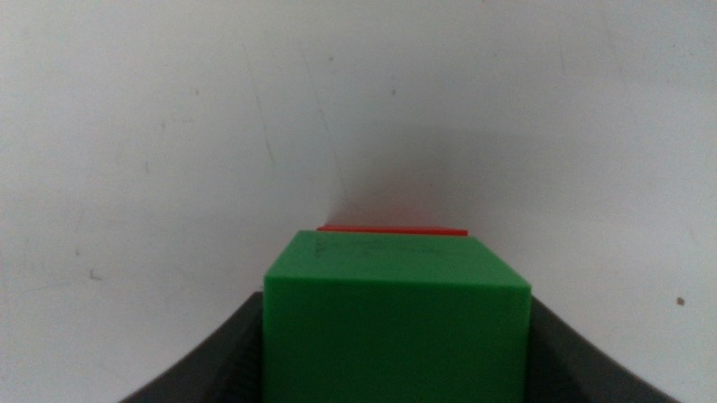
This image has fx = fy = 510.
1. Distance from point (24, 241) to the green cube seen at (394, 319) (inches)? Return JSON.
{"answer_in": 6.5}
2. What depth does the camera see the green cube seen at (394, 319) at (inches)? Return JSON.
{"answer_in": 3.9}
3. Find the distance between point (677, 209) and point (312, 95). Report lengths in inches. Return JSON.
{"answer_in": 6.2}
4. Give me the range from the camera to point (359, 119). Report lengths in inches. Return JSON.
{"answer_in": 8.1}
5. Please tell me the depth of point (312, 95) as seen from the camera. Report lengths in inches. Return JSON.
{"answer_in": 8.0}
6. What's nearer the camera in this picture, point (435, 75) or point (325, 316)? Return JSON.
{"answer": "point (325, 316)"}
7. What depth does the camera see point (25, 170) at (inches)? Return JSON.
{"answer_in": 7.8}
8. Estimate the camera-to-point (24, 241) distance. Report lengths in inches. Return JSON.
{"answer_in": 7.7}
